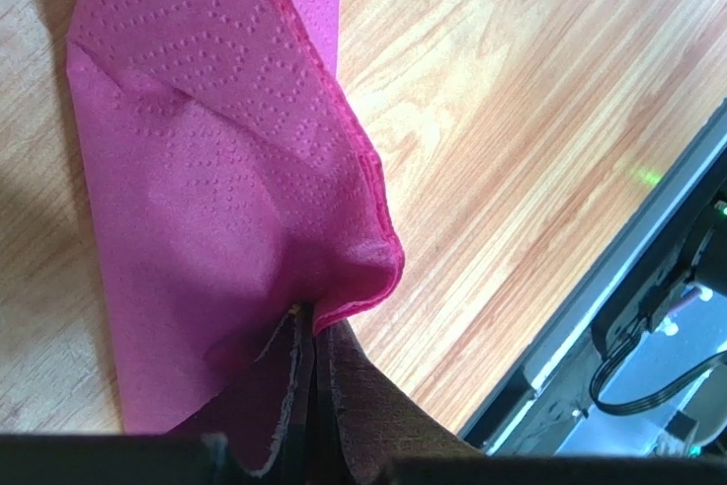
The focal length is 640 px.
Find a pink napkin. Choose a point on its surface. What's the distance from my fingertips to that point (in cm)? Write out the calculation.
Where the fingertips would meet: at (313, 318), depth ≈ 14.9 cm
Pink napkin: at (230, 157), depth ≈ 10.9 cm
Ahead = object depth - fingertip depth = 10.9 - 14.9 = -4.0 cm
Right of the fingertips ≈ -1.4 cm
Down from the fingertips ≈ -3.2 cm
Total distance = sqrt(ahead^2 + right^2 + down^2) = sqrt((-4.0)^2 + (-1.4)^2 + (-3.2)^2) = 5.3 cm
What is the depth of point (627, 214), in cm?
30.6
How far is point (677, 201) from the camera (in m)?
0.345
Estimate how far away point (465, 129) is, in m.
0.176
